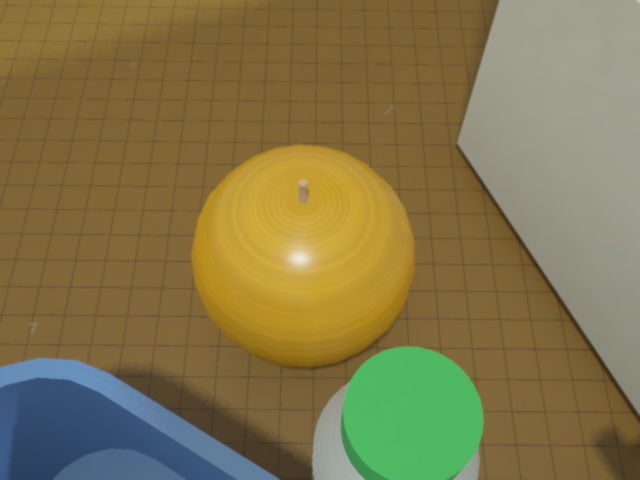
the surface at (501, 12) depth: 10 inches
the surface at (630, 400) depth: 10 inches
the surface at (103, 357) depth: 11 inches
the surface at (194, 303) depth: 11 inches
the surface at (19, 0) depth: 14 inches
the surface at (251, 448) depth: 10 inches
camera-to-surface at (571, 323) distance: 11 inches
